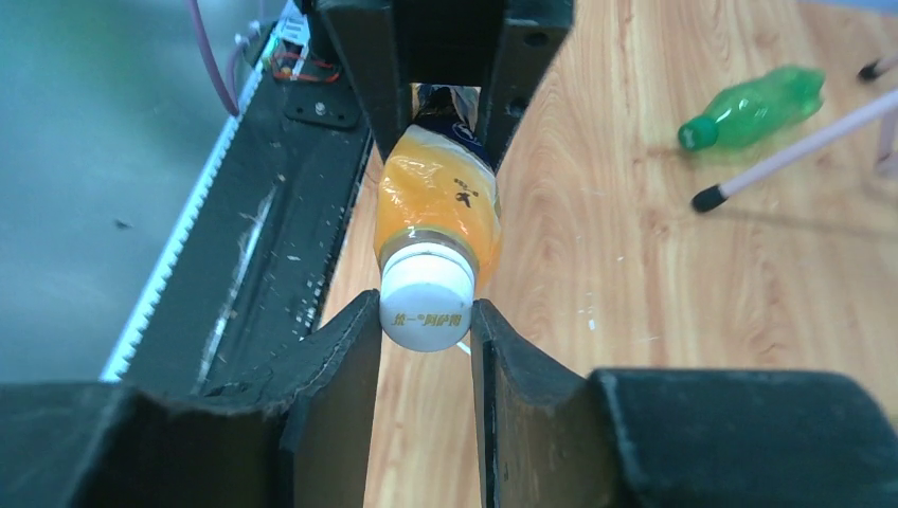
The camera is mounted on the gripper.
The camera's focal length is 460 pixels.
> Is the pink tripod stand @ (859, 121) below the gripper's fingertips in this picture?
No.
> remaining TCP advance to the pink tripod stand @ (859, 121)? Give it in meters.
About 0.211 m.
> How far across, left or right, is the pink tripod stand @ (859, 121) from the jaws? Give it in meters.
0.317 m right.
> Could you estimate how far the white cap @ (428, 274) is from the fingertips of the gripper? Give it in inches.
That's about 0.7 in.
